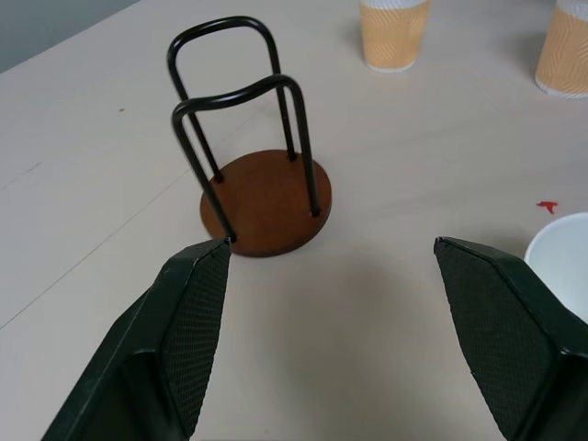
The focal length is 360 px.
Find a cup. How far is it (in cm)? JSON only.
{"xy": [392, 23], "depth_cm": 31.9}
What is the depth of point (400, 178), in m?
0.28
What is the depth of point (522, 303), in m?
0.07
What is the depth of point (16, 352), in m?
0.24
